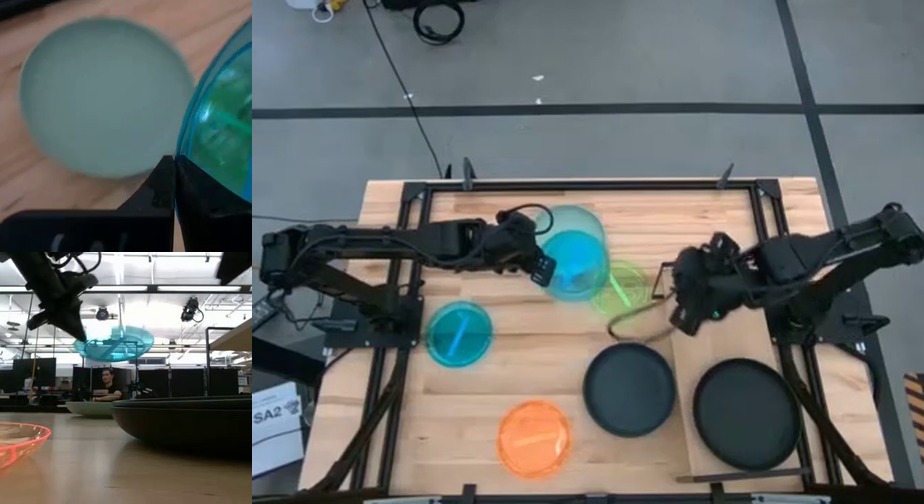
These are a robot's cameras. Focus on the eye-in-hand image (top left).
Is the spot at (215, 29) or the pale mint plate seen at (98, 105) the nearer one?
The pale mint plate seen at (98, 105) is in front.
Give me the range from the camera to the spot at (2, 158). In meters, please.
I'd say 0.258 meters.
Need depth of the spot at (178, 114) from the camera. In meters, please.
It's about 0.289 meters away.
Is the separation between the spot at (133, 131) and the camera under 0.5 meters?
yes
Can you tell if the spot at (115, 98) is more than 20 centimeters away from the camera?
yes
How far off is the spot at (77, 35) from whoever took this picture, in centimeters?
29.2 centimeters from the camera.
